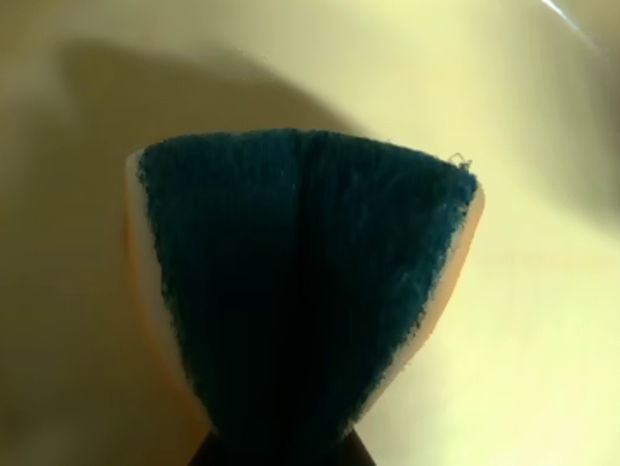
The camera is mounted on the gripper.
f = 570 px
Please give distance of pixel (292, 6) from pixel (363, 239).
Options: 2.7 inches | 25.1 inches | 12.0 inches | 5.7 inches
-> 2.7 inches
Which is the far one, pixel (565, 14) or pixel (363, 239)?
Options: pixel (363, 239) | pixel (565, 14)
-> pixel (565, 14)
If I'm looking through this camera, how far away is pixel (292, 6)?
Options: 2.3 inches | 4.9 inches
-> 4.9 inches
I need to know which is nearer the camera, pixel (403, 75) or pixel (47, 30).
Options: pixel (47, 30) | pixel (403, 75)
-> pixel (47, 30)
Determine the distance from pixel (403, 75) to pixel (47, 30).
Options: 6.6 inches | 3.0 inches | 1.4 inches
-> 3.0 inches
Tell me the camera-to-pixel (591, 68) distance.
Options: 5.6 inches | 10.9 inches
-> 5.6 inches
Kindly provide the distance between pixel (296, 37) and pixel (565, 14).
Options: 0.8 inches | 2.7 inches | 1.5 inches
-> 2.7 inches
